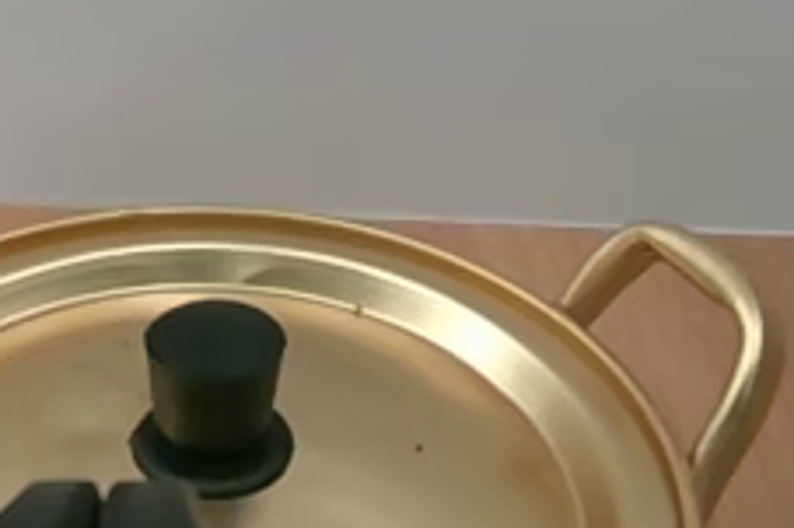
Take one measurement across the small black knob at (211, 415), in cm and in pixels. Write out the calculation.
Actual size ≈ 3.2 cm
Endpoints: (211, 302), (211, 498)
Size in pixels = 498 − 302 = 196 px
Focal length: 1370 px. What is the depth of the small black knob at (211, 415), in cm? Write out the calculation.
Depth = focal length × actual size ÷ size in pixels = 1370 × 3.2 ÷ 196 = 22.4 cm
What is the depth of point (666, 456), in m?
0.23
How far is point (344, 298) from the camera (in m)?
0.28
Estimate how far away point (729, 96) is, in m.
0.42
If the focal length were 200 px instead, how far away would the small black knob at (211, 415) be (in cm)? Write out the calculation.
Depth = focal length × actual size ÷ size in pixels = 200 × 3.2 ÷ 196 = 3.3 cm
